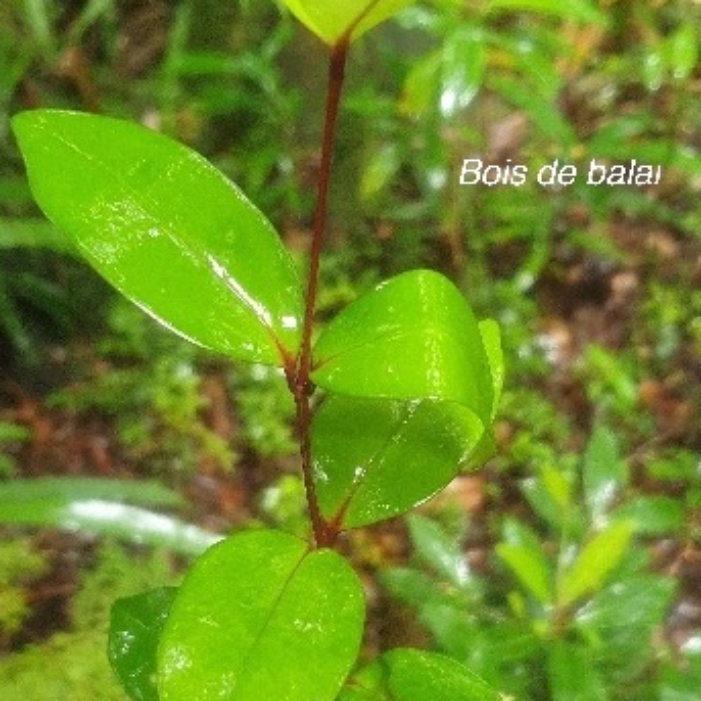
At what distance from the camera does the surface at (381,695) appear? (Unit: cm)
Answer: 26.9
Give me the depth of the reddish stem @ (311,295). (Unit: cm)
Answer: 21.0
how far between the surface at (62,139) and the reddish stem @ (311,295)
(Unit: cm)
Answer: 5.3
